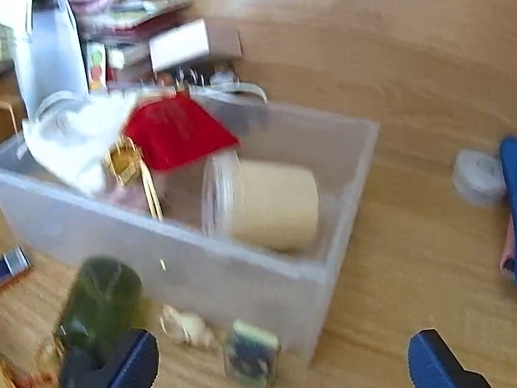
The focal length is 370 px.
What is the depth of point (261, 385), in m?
0.186
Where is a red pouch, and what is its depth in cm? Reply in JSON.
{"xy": [178, 131], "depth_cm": 22.1}
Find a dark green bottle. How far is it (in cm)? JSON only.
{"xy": [99, 306], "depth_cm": 17.9}
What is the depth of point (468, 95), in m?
0.321
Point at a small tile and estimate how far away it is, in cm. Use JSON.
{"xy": [252, 355], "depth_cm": 17.5}
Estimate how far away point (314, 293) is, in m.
0.157
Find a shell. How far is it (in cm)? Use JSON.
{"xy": [184, 324], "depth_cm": 20.1}
